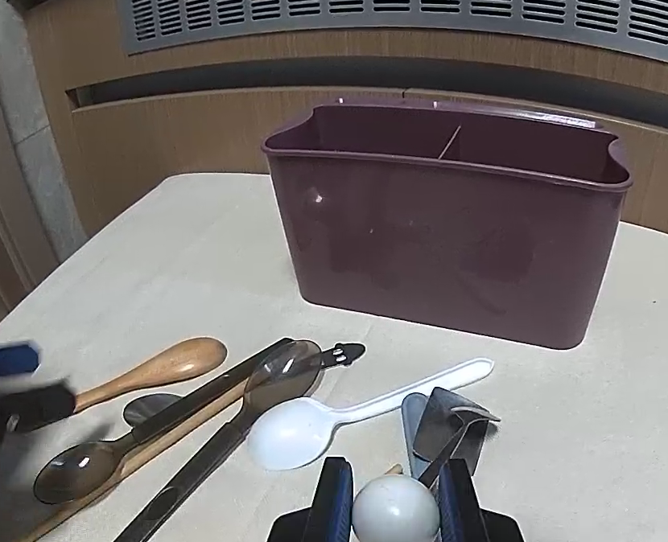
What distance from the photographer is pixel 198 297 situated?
334mm

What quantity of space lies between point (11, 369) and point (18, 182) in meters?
0.44

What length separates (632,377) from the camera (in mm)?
228

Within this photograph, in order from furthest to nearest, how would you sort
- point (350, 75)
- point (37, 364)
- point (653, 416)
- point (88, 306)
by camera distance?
1. point (350, 75)
2. point (88, 306)
3. point (37, 364)
4. point (653, 416)

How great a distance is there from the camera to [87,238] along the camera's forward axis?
0.70m

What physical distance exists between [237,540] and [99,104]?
0.54m

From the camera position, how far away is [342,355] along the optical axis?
0.27 meters

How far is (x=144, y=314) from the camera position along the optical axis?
1.075ft

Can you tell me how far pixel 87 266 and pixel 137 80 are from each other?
0.23 m

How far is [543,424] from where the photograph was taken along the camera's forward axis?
215mm

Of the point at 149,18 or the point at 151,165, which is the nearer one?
the point at 149,18

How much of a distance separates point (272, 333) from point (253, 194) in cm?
19.5

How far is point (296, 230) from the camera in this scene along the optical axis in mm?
280

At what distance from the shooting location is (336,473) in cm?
10.7

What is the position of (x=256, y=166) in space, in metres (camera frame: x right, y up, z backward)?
(-0.078, 0.105, -0.485)

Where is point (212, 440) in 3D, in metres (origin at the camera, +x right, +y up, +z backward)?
(-0.062, -0.082, -0.232)

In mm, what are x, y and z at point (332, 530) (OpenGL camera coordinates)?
(-1, -49, -86)

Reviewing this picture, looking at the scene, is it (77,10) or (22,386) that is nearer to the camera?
(22,386)

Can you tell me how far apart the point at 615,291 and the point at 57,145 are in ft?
2.25

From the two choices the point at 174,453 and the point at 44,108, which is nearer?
the point at 174,453

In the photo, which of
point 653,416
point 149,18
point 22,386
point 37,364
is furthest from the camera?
point 149,18

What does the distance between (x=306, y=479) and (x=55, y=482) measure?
0.14 metres

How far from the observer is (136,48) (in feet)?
1.52
